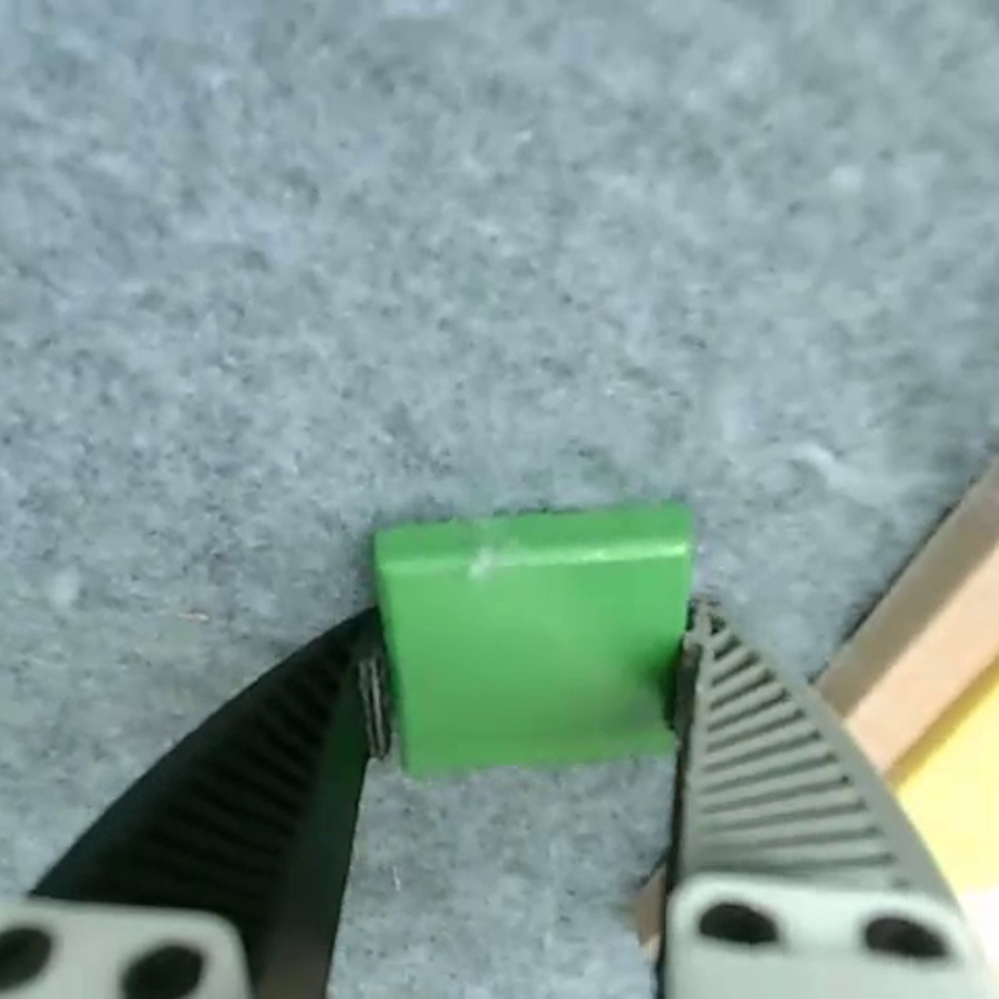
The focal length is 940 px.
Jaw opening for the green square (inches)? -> Approx. 1.4 inches.
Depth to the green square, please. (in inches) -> Approx. 4.4 inches.
